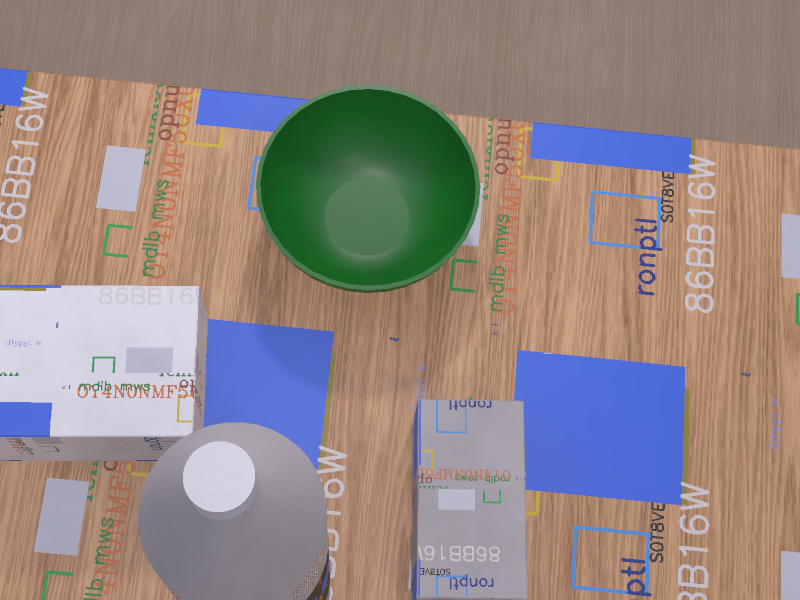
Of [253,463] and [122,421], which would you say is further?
[122,421]

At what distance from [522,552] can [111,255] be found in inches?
13.55

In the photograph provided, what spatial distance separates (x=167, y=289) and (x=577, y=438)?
28.0cm

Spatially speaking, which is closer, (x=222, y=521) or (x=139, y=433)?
(x=222, y=521)

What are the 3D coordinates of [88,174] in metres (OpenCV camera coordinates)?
(-0.213, -0.086, 0.971)

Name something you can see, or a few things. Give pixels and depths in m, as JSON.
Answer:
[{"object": "bowl", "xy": [368, 188], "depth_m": 0.971}]

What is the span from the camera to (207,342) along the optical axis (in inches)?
36.76

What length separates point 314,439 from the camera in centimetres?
91.5

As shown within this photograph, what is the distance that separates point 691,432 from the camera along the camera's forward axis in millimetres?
926

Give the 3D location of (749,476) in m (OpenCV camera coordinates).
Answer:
(0.226, 0.114, 0.918)

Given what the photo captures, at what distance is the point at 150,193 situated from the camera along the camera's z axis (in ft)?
3.176

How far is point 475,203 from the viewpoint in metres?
0.914

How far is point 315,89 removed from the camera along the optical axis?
1779 millimetres

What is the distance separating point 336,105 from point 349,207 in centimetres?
7.0

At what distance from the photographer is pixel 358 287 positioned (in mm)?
892

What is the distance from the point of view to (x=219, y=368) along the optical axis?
3.045 ft

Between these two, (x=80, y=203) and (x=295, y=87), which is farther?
(x=295, y=87)

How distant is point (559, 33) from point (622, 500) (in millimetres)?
1027
